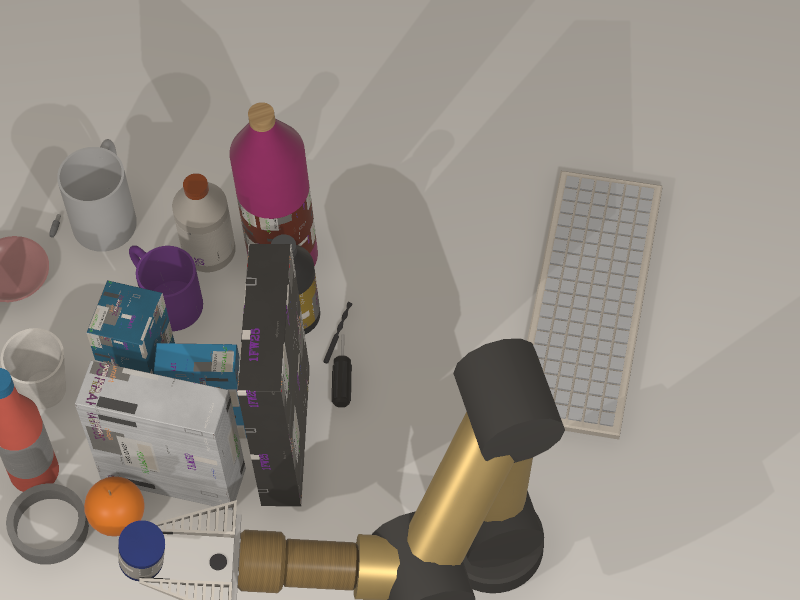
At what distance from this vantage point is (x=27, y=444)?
2.620 metres

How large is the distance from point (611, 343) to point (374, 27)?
573 millimetres

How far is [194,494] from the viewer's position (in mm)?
2690

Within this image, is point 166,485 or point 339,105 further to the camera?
point 339,105

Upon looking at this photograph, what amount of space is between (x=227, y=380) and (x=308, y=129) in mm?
475

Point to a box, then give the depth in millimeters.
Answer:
(162, 433), 2563 millimeters

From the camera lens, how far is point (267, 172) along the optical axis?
2646 mm

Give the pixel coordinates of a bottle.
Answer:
(204, 223)

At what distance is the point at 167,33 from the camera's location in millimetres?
3055

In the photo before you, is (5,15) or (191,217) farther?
(5,15)

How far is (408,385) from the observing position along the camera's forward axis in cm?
277.8

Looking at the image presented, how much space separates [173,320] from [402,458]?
333mm

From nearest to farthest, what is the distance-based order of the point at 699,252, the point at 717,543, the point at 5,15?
the point at 717,543 → the point at 699,252 → the point at 5,15

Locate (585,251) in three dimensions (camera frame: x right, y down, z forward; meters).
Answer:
(0.230, -0.060, 2.843)

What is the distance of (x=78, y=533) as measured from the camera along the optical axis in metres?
2.669

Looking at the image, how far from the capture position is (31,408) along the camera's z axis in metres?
2.606

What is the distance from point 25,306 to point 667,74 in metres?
0.880

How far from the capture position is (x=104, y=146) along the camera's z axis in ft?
9.346

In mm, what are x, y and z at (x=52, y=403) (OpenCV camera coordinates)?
(-420, 125, 2772)
